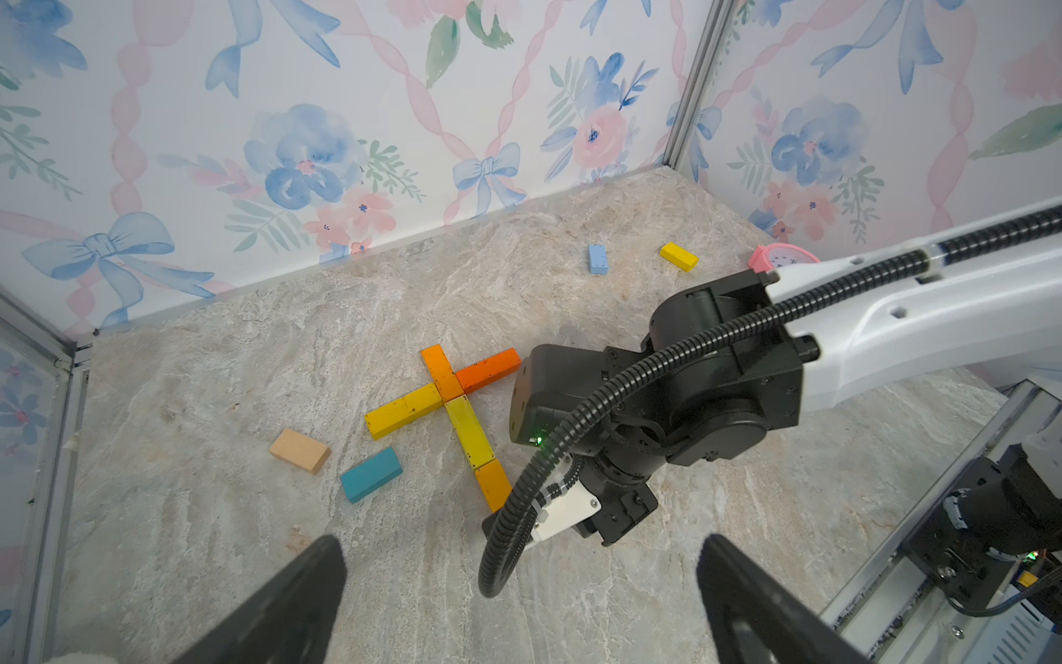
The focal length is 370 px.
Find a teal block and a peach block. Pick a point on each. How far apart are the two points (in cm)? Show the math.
Teal block: at (371, 473), depth ~ 40.6 cm
Peach block: at (301, 451), depth ~ 41.6 cm
Offset across the image ~ 8.5 cm
Depth offset = 41.6 - 40.6 = 1.0 cm
Total distance = sqrt(offset across the image**2 + depth offset**2) = sqrt(8.5**2 + 1.0**2) = 8.6 cm
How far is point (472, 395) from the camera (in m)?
0.489
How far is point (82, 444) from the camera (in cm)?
42.1
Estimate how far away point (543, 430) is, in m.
0.235
